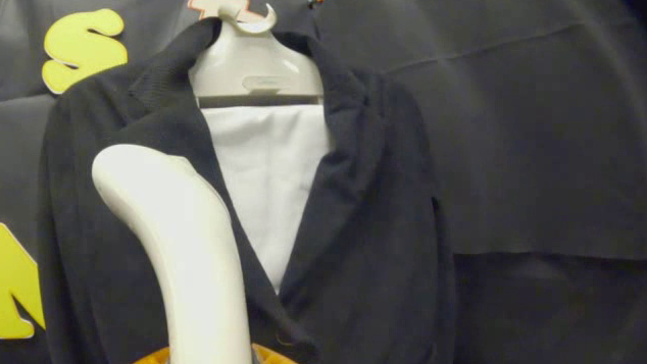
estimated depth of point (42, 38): 43 centimetres
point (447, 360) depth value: 36 centimetres
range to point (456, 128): 54 centimetres
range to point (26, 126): 42 centimetres
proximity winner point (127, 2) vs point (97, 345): point (97, 345)
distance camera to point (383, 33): 63 centimetres
